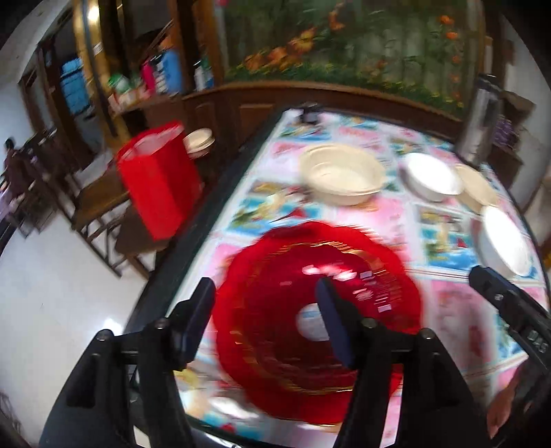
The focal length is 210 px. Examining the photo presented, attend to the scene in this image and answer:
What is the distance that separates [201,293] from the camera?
0.318ft

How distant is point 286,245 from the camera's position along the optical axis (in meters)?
0.231

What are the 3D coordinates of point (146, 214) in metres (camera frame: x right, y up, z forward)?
(-0.359, 0.035, 0.573)

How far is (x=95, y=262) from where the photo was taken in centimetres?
118.4

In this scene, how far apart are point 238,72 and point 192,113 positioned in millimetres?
420

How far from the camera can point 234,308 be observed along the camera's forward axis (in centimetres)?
18.7

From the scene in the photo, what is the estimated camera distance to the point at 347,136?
0.479 metres

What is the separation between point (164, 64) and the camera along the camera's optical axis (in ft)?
3.489

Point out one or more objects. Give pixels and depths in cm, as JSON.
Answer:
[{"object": "white bowl", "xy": [430, 179], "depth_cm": 33.2}, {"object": "cream bowl", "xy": [341, 177], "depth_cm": 36.0}, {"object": "red bag", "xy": [158, 179], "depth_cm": 49.2}]

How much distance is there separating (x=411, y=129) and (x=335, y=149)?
0.448 metres

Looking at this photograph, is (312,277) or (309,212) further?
(309,212)

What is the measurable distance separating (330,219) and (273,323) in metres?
0.172

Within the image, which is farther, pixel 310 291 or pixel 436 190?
pixel 436 190

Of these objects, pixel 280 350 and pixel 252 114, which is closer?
pixel 280 350

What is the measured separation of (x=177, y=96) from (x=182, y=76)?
195 mm

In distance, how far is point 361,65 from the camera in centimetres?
92.2

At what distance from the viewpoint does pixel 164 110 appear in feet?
4.008

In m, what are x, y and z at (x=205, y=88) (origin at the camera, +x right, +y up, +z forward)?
(-0.412, 0.950, 1.206)
